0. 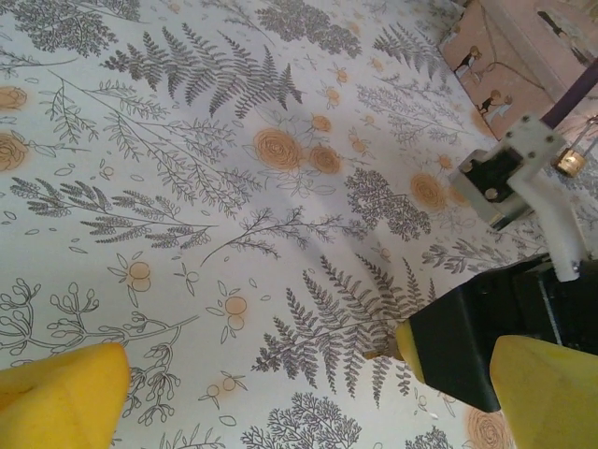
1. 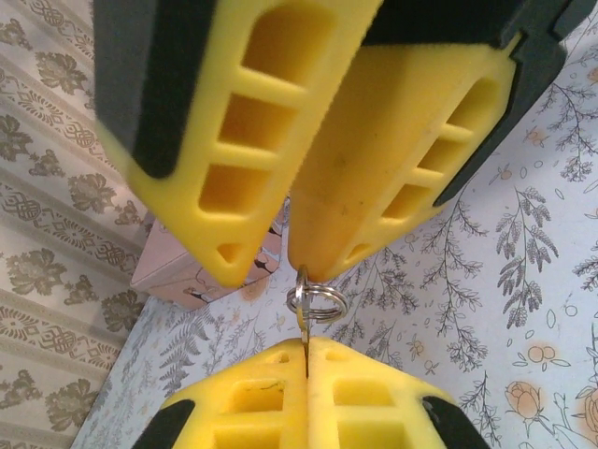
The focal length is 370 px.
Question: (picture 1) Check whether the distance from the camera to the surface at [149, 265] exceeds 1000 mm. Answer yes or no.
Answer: no

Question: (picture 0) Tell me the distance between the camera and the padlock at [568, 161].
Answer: 447 mm

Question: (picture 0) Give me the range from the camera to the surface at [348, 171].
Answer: 306 mm

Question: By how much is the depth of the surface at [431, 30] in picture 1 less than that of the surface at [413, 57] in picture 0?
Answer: 375 mm

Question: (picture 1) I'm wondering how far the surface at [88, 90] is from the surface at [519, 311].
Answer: 673 mm

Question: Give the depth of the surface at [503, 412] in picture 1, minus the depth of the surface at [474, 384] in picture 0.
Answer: 31 mm

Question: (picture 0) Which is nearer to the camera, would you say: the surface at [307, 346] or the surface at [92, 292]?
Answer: the surface at [92, 292]

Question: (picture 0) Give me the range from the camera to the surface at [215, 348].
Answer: 201 mm

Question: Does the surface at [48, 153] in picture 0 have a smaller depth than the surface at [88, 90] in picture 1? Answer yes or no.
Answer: yes

